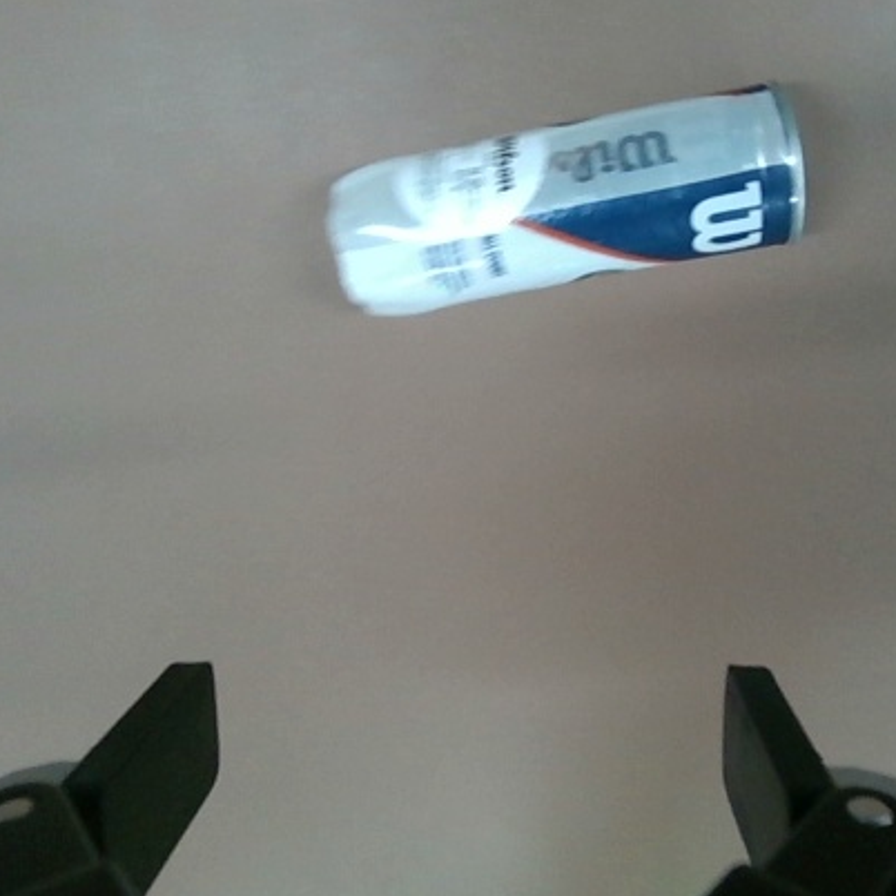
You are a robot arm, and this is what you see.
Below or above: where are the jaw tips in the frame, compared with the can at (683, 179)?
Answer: In the frame, the jaw tips are below the can at (683, 179).
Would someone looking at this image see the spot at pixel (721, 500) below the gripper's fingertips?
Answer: No.
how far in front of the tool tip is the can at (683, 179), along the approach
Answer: The can at (683, 179): 22.6 cm.
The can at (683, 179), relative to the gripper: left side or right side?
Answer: From what I can see, right.
